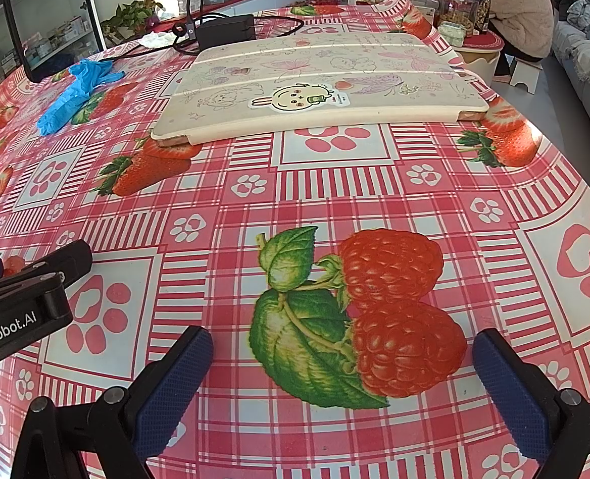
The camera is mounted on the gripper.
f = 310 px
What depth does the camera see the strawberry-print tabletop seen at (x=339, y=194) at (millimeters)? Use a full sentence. The camera is separated from the strawberry-print tabletop seen at (x=339, y=194) by 155 mm.
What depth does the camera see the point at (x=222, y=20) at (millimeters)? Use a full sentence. The camera is separated from the point at (x=222, y=20) by 294 mm.
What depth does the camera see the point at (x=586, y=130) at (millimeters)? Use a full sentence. The camera is separated from the point at (x=586, y=130) by 1049 mm.
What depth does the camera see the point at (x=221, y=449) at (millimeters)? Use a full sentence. The camera is separated from the point at (x=221, y=449) by 91 mm.
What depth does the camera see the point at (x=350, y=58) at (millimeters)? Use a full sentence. The camera is separated from the point at (x=350, y=58) by 240 mm.
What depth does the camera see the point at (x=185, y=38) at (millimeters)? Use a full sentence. The camera is separated from the point at (x=185, y=38) by 352 mm.
